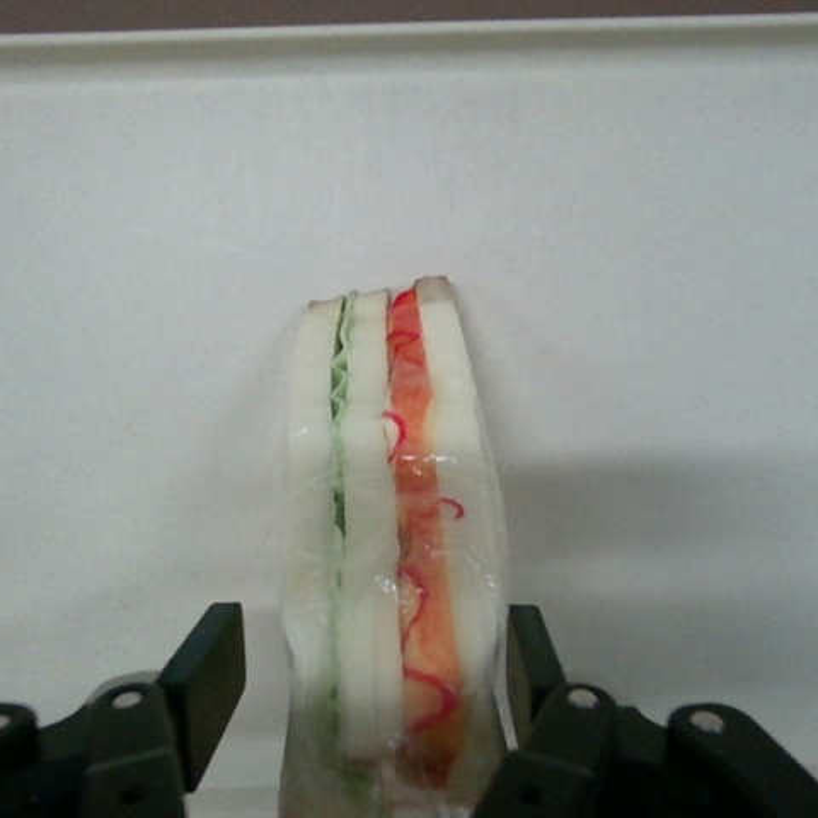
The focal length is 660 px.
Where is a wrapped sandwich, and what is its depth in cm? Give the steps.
Pixel: (389, 546)
Edge pixels: (283, 546), (506, 548)
Size in pixels = sqrt((506 - 283)^2 + (548 - 546)^2) = 223 px
Real size ≈ 5.1 cm
Depth = focal length * real size / size in pixels = 660 * 5.1 / 223 = 15.1 cm
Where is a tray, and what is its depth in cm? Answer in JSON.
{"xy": [730, 258], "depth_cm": 21.5}
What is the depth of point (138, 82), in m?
0.208
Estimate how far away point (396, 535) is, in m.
0.148
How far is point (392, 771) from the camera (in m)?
0.125
